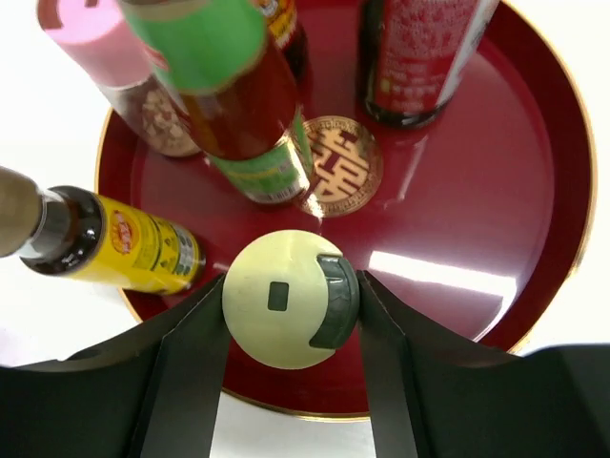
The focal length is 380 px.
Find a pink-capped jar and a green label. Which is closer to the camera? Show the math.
Pink-capped jar: at (90, 29), depth: about 16.0 cm
Green label: at (272, 178), depth: about 19.0 cm
Comparison: 16.0 < 19.0
Answer: pink-capped jar
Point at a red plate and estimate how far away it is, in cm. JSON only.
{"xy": [471, 228], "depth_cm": 23.0}
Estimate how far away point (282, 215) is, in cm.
24.5
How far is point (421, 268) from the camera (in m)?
0.228
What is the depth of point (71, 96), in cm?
28.7
